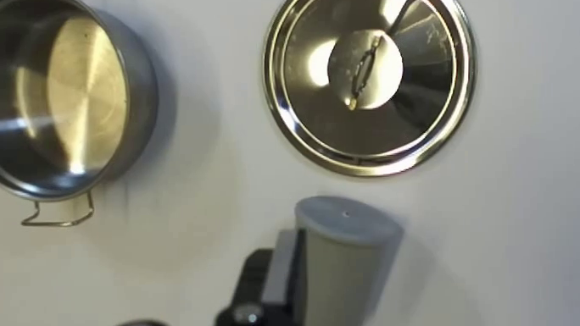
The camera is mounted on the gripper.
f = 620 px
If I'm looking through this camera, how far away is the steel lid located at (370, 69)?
0.284 m
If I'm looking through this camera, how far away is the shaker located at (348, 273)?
0.268 m
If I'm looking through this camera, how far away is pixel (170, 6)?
0.317 m
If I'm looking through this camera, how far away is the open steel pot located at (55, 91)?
0.339 m
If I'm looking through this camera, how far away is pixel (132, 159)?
0.321 m
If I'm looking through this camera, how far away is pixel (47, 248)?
0.363 m
